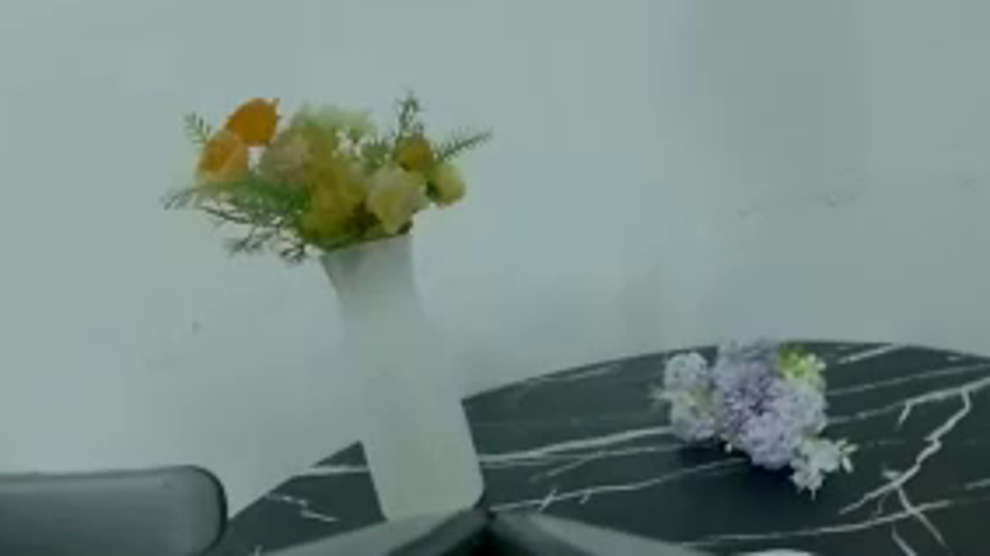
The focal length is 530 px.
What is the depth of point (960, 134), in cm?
42.4
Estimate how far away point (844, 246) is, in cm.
55.8
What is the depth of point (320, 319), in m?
0.625
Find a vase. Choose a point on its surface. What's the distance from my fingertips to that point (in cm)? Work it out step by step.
Where the fingertips would meet: at (479, 513), depth ≈ 10.7 cm
Vase: at (414, 435), depth ≈ 40.8 cm
Forward = object depth - fingertip depth = 40.8 - 10.7 = 30.1 cm
Right of the fingertips ≈ -7.1 cm
Down from the fingertips ≈ 8.3 cm
Straight-line distance = √(forward² + right² + down²) = √(30.1² + (-7.1)² + 8.3²) = 32.0 cm
